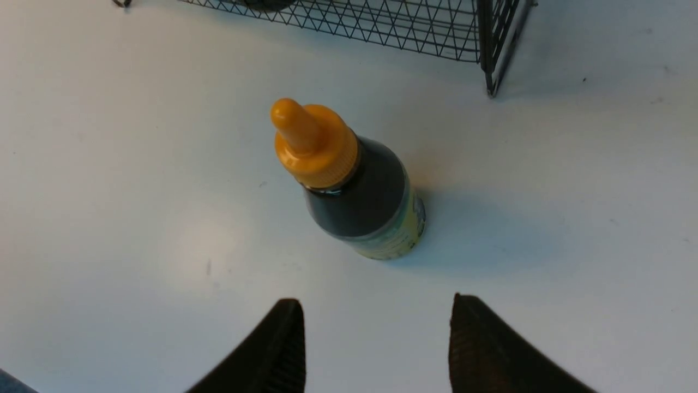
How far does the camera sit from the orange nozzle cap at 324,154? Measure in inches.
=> around 8.1 inches
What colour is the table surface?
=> White or pale grey.
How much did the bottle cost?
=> The photo can't tell me that.
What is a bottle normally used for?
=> It is used to hold and pour liquids.
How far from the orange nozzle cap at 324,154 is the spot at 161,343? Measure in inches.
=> around 10.7 inches
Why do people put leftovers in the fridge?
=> The cold slows the growth of germs, so the food keeps longer.
